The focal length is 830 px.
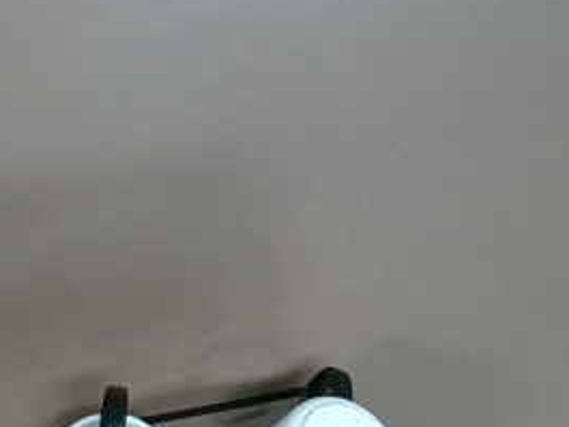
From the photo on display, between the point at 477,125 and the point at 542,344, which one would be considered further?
the point at 542,344

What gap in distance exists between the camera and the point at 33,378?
65.3 cm

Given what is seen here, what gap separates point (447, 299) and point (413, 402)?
8.9cm

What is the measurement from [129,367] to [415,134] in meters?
0.289

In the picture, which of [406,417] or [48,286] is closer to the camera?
[48,286]

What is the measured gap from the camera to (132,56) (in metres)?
0.610

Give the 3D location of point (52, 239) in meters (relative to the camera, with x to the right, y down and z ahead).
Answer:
(-0.179, 0.021, 0.630)

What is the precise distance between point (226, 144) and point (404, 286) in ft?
0.595

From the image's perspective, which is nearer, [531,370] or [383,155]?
[383,155]

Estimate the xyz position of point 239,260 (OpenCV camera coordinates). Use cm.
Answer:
(-3.7, 3.6, 66.0)

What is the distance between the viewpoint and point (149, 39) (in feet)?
1.999

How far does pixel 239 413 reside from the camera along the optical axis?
2.258 ft

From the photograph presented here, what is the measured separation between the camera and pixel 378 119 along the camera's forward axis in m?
0.653

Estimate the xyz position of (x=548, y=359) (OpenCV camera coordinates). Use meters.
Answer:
(0.207, 0.115, 0.721)

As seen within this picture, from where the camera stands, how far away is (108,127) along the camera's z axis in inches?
24.36

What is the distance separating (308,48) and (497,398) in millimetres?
323

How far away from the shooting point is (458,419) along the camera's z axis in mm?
719

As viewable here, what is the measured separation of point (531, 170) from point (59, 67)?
0.372 m

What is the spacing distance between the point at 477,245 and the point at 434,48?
0.522ft

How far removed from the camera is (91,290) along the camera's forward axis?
64.5 cm

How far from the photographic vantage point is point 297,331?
0.680m
